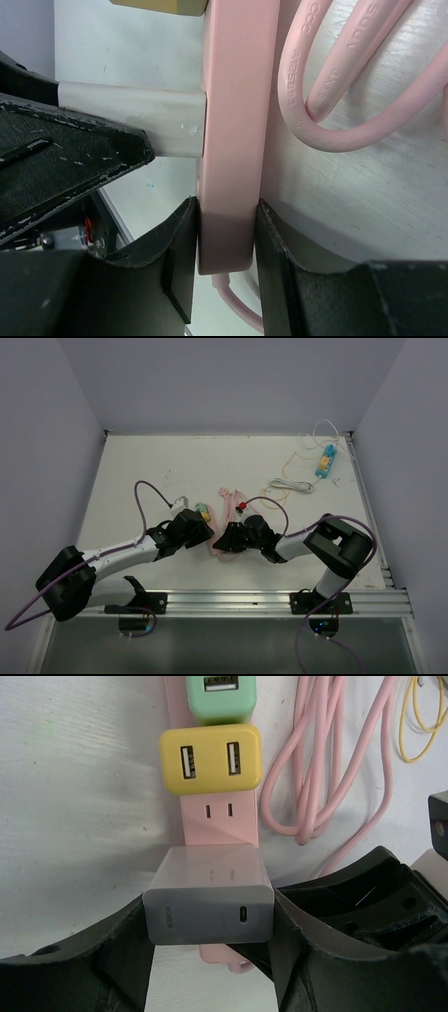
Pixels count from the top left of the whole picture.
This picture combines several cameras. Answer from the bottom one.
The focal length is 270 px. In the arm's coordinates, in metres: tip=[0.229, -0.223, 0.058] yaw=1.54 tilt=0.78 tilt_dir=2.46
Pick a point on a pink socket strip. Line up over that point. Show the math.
Pink socket strip: at (218, 819)
Where the gripper would land: (213, 891)
Error right in the image ≈ 0.013 m
Error up in the image ≈ 0.036 m
Image right, in the arm's axes = (cos(yaw), sin(yaw)) = (cos(1.54), sin(1.54)) = (0.031, 1.000)
Image up, in the arm's axes = (-sin(yaw), cos(yaw)) = (-1.000, 0.031)
Move = error right * image right + error up * image up = 0.013 * (0.031, 1.000) + 0.036 * (-1.000, 0.031) = (-0.036, 0.014) m
Goal = tip + move = (0.229, -0.223) + (-0.036, 0.014) = (0.193, -0.209) m
Length of the move = sqrt((-0.036)^2 + 0.014^2) = 0.039 m
Lined up already (within 0.02 m)? 0.039 >= 0.02, so no
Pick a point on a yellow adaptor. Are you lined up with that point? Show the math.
Yellow adaptor: at (209, 759)
Where the gripper would land: (213, 891)
Error right in the image ≈ -0.004 m
Error up in the image ≈ 0.069 m
Image right, in the arm's axes = (cos(yaw), sin(yaw)) = (cos(1.54), sin(1.54)) = (0.031, 1.000)
Image up, in the arm's axes = (-sin(yaw), cos(yaw)) = (-1.000, 0.031)
Move = error right * image right + error up * image up = -0.004 * (0.031, 1.000) + 0.069 * (-1.000, 0.031) = (-0.069, -0.002) m
Goal = tip + move = (0.229, -0.223) + (-0.069, -0.002) = (0.160, -0.225) m
Length of the move = sqrt((-0.069)^2 + (-0.002)^2) = 0.069 m
Lined up (within 0.02 m)? 0.069 >= 0.02, so no
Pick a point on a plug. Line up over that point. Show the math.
Plug: at (207, 904)
Where the gripper would land: (213, 891)
Error right in the image ≈ -0.018 m
Error up in the image ≈ 0.010 m (as if seen from straight overhead; perspective puts the point's pixel below the landing spot)
Image right, in the arm's axes = (cos(yaw), sin(yaw)) = (cos(1.54), sin(1.54)) = (0.031, 1.000)
Image up, in the arm's axes = (-sin(yaw), cos(yaw)) = (-1.000, 0.031)
Move = error right * image right + error up * image up = -0.018 * (0.031, 1.000) + 0.010 * (-1.000, 0.031) = (-0.011, -0.018) m
Goal = tip + move = (0.229, -0.223) + (-0.011, -0.018) = (0.218, -0.241) m
Length of the move = sqrt((-0.011)^2 + (-0.018)^2) = 0.021 m
Lined up already (within 0.02 m)? 0.021 >= 0.02, so no
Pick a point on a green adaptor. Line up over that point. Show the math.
Green adaptor: at (223, 696)
Where the gripper would land: (213, 891)
Error right in the image ≈ 0.000 m
Error up in the image ≈ 0.095 m
Image right, in the arm's axes = (cos(yaw), sin(yaw)) = (cos(1.54), sin(1.54)) = (0.031, 1.000)
Image up, in the arm's axes = (-sin(yaw), cos(yaw)) = (-1.000, 0.031)
Move = error right * image right + error up * image up = 0.000 * (0.031, 1.000) + 0.095 * (-1.000, 0.031) = (-0.095, 0.003) m
Goal = tip + move = (0.229, -0.223) + (-0.095, 0.003) = (0.134, -0.220) m
Length of the move = sqrt((-0.095)^2 + 0.003^2) = 0.095 m
Lined up already (within 0.02 m)? 0.095 >= 0.02, so no
